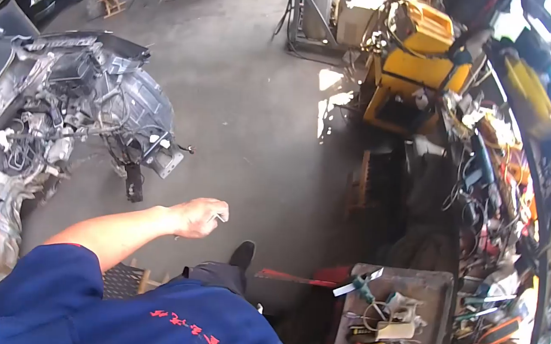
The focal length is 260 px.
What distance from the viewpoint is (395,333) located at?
577mm

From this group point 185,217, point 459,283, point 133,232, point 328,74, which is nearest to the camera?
point 133,232

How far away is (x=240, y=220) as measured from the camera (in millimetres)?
1563

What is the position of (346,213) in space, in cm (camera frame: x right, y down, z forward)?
(42.8, 24.5, 153.3)

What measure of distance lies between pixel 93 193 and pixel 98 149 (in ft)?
1.122

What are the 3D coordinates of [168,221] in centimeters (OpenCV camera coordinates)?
(-20.5, 9.6, 47.3)

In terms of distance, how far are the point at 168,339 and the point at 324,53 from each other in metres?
2.311

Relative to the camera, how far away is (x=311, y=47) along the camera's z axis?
2099 mm

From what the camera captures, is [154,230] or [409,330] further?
[409,330]

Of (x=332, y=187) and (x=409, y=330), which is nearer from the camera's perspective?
(x=409, y=330)

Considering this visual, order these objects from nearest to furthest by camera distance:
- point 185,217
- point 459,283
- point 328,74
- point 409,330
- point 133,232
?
point 133,232
point 185,217
point 409,330
point 459,283
point 328,74

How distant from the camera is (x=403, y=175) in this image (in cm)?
140.3

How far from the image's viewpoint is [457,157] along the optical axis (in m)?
0.977

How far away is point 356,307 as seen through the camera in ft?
2.134

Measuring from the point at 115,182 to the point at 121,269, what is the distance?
614 mm

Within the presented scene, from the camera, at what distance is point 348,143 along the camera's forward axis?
1682mm

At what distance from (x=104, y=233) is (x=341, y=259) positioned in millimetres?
1318

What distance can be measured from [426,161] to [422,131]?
0.376 metres

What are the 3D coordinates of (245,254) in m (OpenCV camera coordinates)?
(-0.157, 0.449, 1.373)

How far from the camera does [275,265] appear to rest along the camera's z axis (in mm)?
1442

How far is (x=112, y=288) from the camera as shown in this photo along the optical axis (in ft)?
3.357

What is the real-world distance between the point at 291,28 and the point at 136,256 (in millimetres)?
2095
